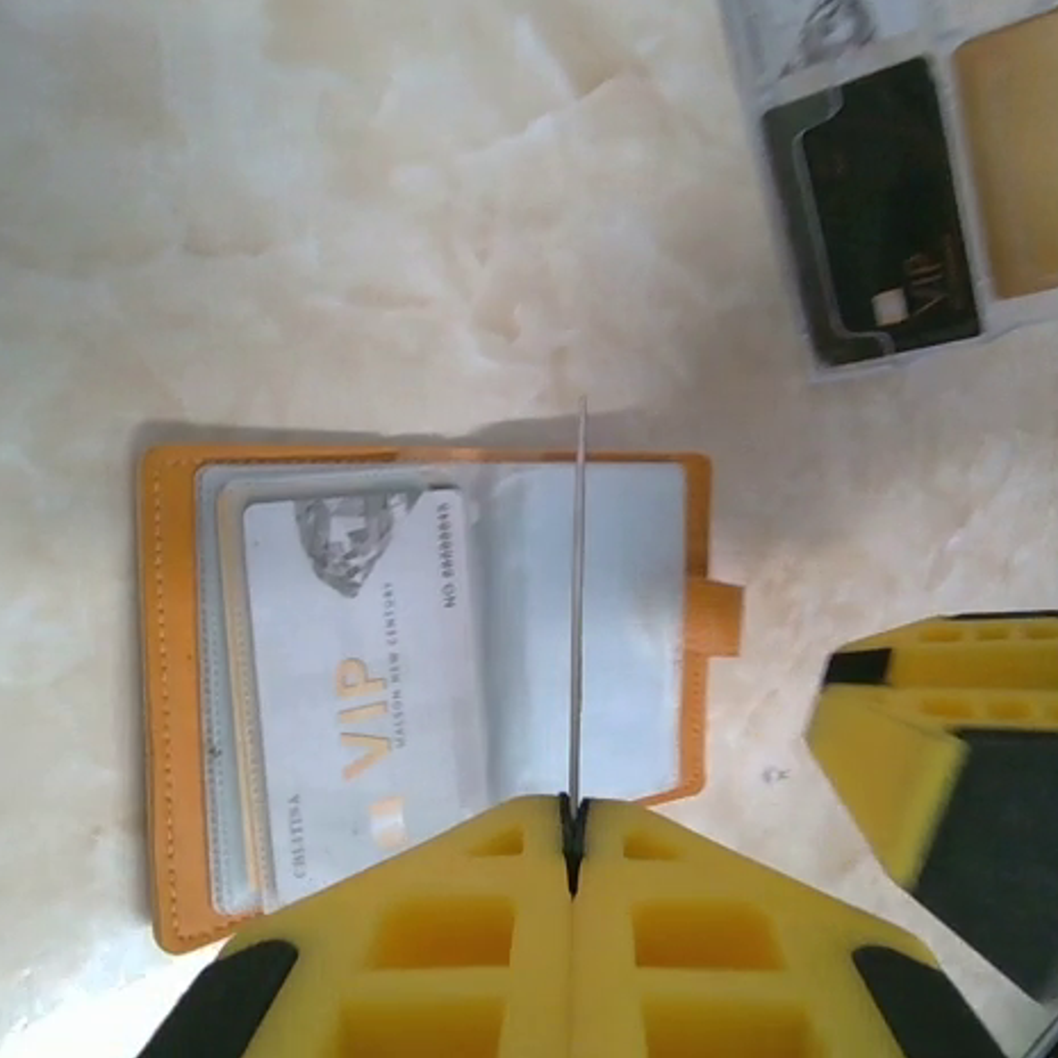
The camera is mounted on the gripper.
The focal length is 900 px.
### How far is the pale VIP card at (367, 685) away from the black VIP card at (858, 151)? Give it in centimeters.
~22.9 cm

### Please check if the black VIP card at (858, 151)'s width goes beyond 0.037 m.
yes

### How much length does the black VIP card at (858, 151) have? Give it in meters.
~0.089 m

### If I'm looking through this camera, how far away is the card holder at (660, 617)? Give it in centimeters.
~25.3 cm

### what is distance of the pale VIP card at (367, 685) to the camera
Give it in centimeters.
~20.2 cm

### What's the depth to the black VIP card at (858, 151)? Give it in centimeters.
~29.0 cm

